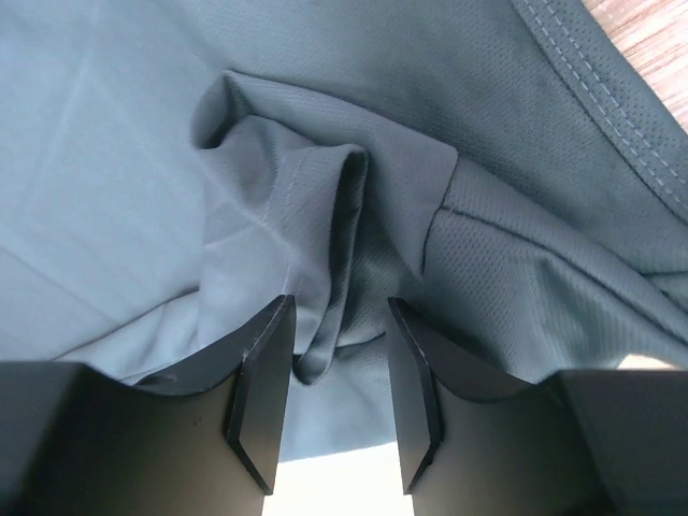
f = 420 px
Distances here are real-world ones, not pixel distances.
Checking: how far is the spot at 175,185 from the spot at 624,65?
~0.171 m
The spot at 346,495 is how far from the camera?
~0.242 m
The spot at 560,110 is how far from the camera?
~0.110 m
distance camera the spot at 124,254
~0.230 m
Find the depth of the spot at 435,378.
~0.078 m
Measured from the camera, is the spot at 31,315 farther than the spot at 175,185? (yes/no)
yes
